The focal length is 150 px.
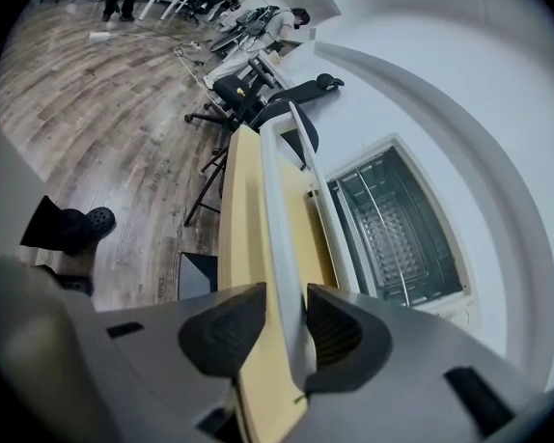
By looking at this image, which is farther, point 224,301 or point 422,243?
point 422,243

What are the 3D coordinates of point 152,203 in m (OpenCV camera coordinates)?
(-0.690, -0.093, 0.682)

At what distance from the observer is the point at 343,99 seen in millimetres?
861

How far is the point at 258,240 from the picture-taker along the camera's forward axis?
19.0cm

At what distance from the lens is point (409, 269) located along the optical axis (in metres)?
0.344

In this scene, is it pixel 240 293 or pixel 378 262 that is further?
pixel 378 262

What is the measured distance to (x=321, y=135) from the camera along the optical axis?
920 mm

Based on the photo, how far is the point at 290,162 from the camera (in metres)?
0.401

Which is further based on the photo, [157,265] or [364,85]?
[364,85]

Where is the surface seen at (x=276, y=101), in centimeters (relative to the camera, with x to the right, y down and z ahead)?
(-1.1, -58.1, 58.5)

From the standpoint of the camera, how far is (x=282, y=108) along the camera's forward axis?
2.026 ft

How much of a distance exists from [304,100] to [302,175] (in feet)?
2.874

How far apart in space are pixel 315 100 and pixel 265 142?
1426mm

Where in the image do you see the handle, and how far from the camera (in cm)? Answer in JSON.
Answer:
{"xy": [278, 226], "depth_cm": 11.8}

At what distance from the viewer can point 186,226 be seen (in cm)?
79.5

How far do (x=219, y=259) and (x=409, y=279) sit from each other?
20.31 inches

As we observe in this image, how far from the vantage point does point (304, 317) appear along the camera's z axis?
99 mm

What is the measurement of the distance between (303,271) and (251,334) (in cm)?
17.5
